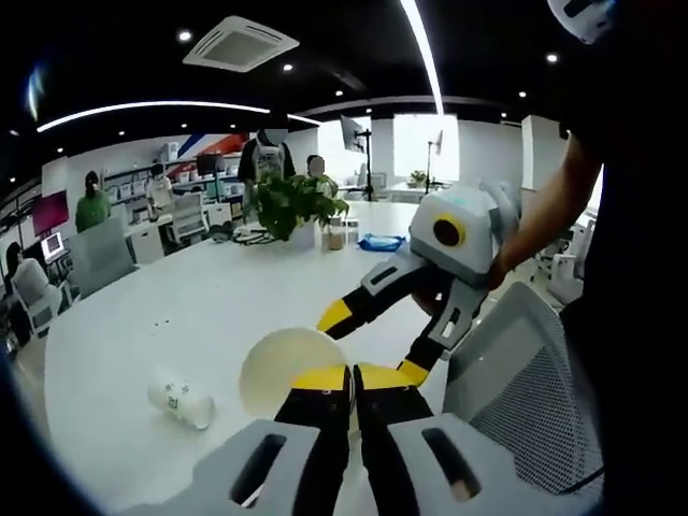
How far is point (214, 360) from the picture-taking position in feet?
1.07

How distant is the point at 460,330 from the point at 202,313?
543 mm

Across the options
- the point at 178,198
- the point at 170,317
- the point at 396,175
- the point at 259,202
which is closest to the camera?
the point at 170,317

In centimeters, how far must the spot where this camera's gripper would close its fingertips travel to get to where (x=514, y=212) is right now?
15.1

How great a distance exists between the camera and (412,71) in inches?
115.41

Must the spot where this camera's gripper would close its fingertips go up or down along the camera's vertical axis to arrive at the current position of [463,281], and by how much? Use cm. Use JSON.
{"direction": "up", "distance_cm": 3.1}

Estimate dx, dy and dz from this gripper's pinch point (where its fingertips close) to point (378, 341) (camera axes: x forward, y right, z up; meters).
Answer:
(0.265, 0.056, -0.101)

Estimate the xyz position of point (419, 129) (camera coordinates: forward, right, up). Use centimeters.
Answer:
(476.5, 172.3, 313.5)

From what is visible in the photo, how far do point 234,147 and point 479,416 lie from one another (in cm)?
682.4

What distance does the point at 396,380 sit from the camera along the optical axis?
3.30 inches

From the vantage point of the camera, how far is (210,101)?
270.1 cm

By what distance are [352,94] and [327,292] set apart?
5.28 metres

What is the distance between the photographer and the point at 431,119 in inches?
179.37

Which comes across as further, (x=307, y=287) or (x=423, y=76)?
(x=423, y=76)

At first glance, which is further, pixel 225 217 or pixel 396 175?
pixel 396 175

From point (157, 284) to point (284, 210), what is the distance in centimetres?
54.6

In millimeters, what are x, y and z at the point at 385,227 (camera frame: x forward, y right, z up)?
(1131, 181, 152)

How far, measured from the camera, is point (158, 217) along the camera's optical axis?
7.653 ft

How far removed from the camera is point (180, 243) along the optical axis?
2.30 m

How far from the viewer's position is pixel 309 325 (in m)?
0.44

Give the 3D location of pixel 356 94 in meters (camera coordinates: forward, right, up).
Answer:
(4.224, 0.157, 3.725)

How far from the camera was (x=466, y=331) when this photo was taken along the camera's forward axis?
14.6 cm

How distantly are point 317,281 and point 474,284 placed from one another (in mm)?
493

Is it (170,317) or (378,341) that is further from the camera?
(170,317)

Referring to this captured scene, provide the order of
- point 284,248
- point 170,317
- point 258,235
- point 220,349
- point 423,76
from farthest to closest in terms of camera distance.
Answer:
point 423,76 → point 258,235 → point 284,248 → point 170,317 → point 220,349

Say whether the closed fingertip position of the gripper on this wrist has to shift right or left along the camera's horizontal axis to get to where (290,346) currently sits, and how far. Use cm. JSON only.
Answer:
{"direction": "left", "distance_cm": 3.1}

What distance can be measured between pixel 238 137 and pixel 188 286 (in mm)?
6324
